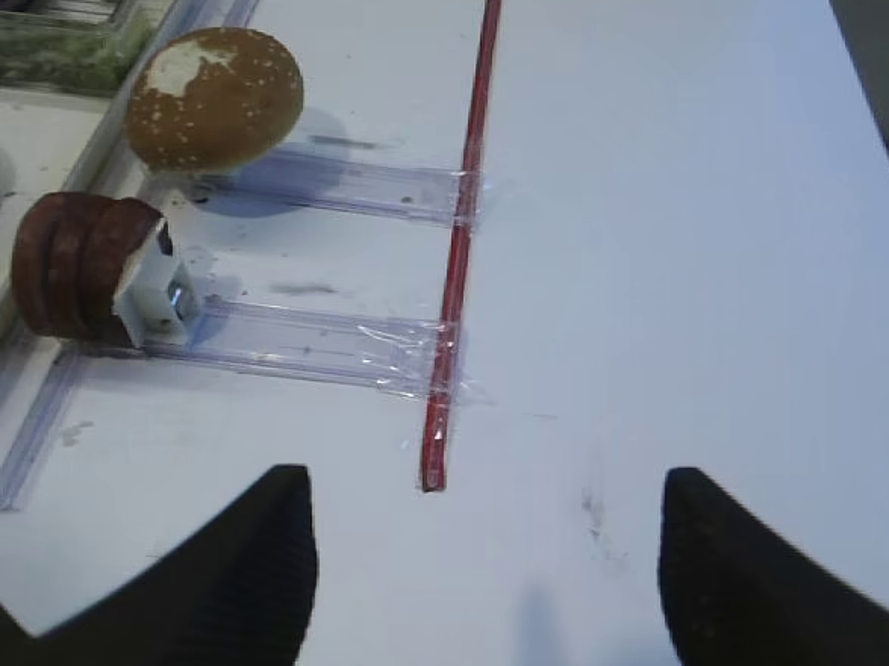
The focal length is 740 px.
Prompt: How far in the gripper's pointing direction does the red rod seen at (442,379) lie beyond the fingertips?
A: 13 in B: 8 in
Response: B: 8 in

Prompt: Operator question: is the red rod seen at (442,379) to the gripper's left in this view?
A: No B: Yes
Response: B: Yes

